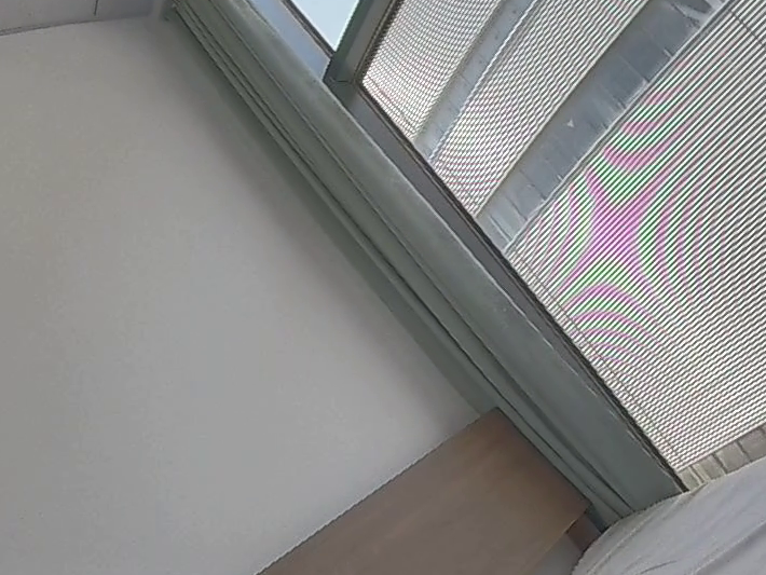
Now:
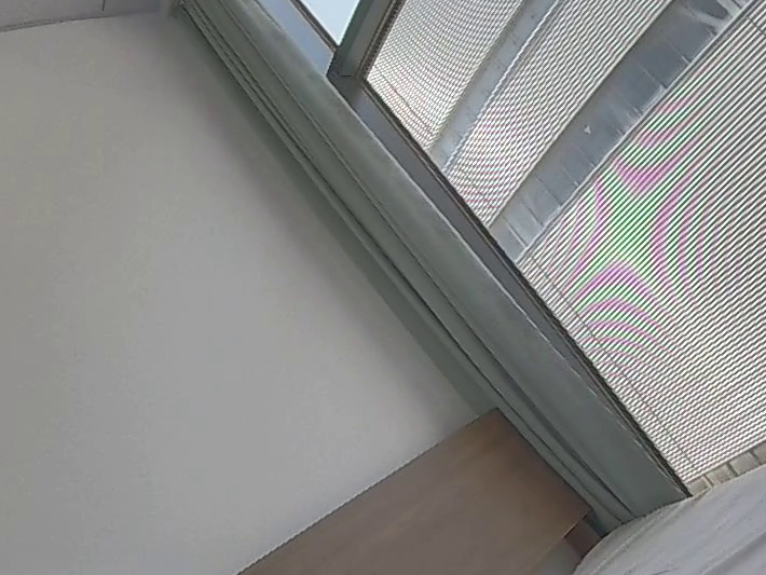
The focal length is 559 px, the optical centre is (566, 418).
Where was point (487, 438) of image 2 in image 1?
[489, 437]
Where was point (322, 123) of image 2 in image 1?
[318, 126]
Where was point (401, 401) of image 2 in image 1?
[405, 402]
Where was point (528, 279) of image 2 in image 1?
[521, 278]
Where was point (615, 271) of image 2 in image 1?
[601, 266]
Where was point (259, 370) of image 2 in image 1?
[266, 375]
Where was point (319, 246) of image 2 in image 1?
[320, 251]
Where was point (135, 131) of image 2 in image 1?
[133, 137]
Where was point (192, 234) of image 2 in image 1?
[194, 241]
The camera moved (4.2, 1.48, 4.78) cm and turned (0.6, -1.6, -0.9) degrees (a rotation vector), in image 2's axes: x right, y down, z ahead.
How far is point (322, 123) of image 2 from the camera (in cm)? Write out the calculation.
Same point in image 1: (318, 126)
Lens distortion: too large to triangulate
Depth ≈ 141.1 cm
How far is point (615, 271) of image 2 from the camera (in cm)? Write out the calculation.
Same point in image 1: (601, 266)
Lens distortion: small
Without the rotation = (601, 266) rotated by (-0.6, 1.6, 0.9) degrees = (619, 273)
Shift in x = 619 − 615 = 4 px, too small to triangulate
Depth ≈ 136.2 cm
